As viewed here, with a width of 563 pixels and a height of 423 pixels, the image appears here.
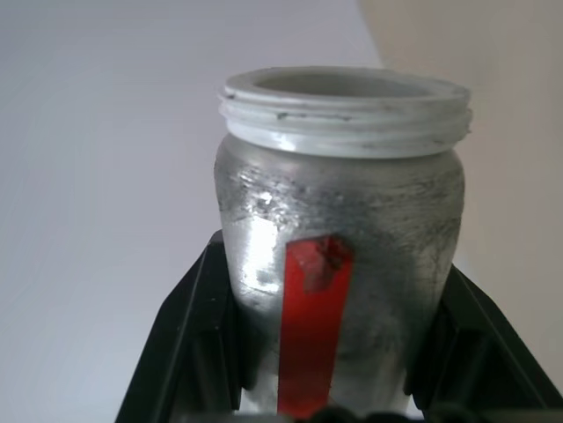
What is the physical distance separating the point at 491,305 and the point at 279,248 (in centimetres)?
4.4

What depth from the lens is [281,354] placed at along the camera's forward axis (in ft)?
0.202

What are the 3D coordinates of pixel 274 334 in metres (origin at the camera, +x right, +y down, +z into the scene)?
(-0.001, 0.021, 0.061)

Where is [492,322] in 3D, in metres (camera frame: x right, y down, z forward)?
(0.038, 0.020, 0.063)

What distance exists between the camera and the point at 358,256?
0.180ft

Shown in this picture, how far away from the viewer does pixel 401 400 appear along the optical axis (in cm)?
7.0

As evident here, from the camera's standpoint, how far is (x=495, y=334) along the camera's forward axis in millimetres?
60

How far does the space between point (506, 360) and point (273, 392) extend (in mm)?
42

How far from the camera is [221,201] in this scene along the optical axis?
63mm

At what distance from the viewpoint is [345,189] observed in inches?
2.06

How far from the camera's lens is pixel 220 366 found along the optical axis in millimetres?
62

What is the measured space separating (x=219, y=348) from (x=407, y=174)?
4.3 centimetres

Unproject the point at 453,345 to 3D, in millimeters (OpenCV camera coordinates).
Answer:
(31, 24, 62)

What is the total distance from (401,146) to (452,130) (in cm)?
1.0

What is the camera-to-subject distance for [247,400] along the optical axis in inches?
2.84

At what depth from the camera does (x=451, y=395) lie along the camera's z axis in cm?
6.5

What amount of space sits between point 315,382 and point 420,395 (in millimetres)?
24

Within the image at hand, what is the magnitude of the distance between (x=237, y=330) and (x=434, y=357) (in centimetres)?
3.8
